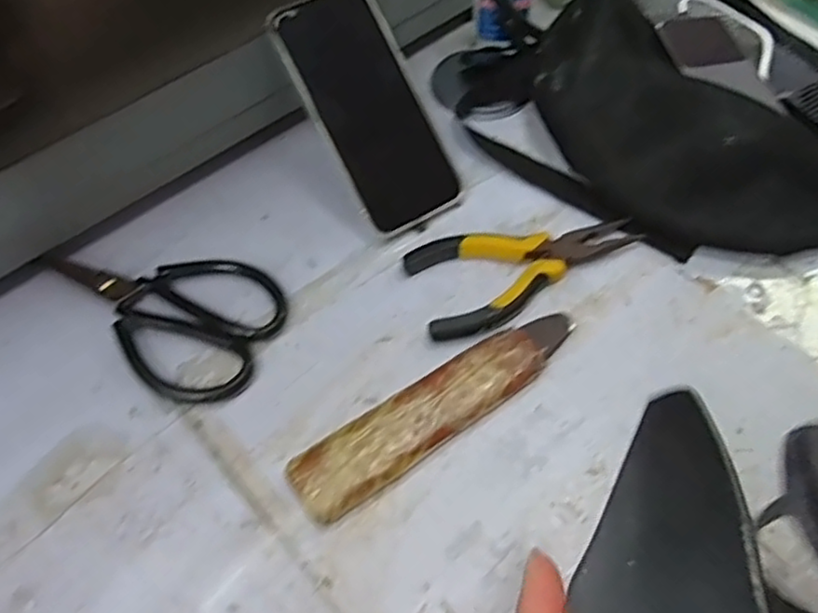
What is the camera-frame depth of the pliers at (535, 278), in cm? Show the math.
Edge pixels: (402, 263), (643, 236)
Real size across the view ≈ 15.8 cm
Size in pixels = √((643 - 402)² + (263 - 236)²) = 243 px
Focal length ≈ 670 px
Depth = focal length · real size / size in pixels = 670 · 15.8 / 243 = 43.6 cm
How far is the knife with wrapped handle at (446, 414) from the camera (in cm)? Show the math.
Edge pixels: (299, 500), (571, 318)
Real size across the view ≈ 19.0 cm
Size in pixels = √((571 - 299)² + (500 - 318)²) = 327 px
Depth = focal length · real size / size in pixels = 670 · 19.0 / 327 = 38.9 cm
